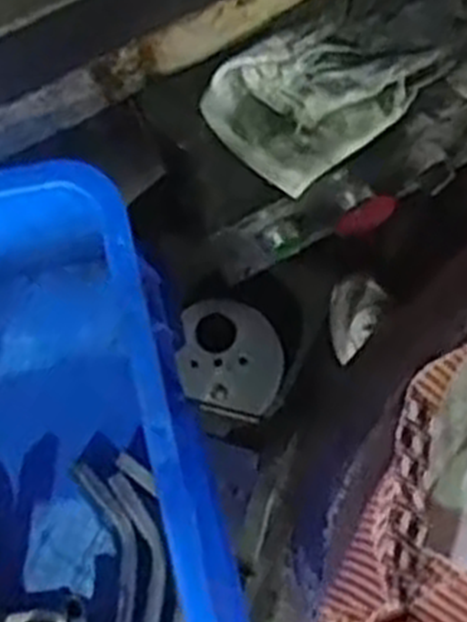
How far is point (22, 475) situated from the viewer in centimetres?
66.8

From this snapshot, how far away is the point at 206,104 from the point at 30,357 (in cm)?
21.7

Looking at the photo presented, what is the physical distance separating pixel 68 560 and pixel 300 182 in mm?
288

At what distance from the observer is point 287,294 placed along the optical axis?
1.257 metres

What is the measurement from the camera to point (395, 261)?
1236 mm

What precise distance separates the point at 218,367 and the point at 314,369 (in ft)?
0.383

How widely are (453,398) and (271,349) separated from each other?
3.219ft

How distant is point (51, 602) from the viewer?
0.653 m

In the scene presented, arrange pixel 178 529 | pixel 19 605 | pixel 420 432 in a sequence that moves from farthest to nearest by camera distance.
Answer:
pixel 19 605 → pixel 178 529 → pixel 420 432

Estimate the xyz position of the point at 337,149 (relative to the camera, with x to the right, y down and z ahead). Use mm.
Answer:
(56, -86, 537)

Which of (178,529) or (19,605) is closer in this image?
(178,529)

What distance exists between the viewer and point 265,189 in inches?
21.85

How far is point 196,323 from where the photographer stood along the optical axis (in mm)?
1251

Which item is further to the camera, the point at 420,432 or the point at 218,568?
the point at 218,568

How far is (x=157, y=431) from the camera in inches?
18.10

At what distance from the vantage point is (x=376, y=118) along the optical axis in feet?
1.791

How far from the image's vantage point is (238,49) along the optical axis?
0.542 meters

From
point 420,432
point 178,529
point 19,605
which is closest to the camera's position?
point 420,432

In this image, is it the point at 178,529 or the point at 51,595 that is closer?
the point at 178,529

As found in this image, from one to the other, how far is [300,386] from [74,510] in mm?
621

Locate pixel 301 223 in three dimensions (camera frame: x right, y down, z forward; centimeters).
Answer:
(4.2, -5.3, 61.7)

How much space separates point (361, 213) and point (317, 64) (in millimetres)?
106

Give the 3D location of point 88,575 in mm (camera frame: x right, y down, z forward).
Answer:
(-89, 160, 664)
